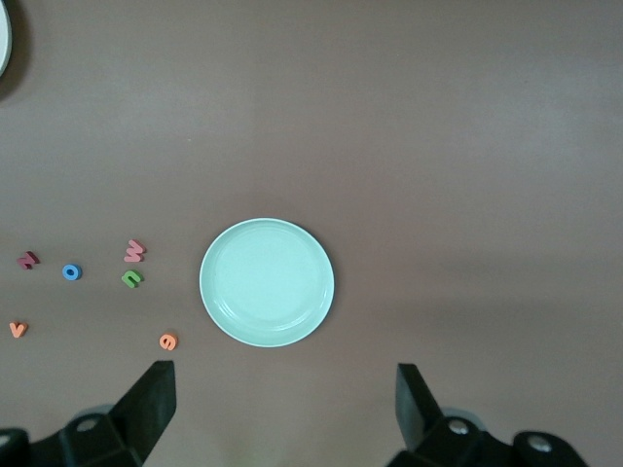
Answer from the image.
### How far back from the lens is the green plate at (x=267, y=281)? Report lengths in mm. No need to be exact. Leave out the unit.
576

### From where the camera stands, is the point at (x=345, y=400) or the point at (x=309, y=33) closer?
point at (x=309, y=33)

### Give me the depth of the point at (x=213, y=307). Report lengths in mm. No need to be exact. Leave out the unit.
571

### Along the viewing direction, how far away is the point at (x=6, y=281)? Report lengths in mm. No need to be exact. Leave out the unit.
598

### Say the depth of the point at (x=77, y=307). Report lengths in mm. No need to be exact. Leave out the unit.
601

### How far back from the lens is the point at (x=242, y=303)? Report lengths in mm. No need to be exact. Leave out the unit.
583

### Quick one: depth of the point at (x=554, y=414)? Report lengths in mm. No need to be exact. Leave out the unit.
603

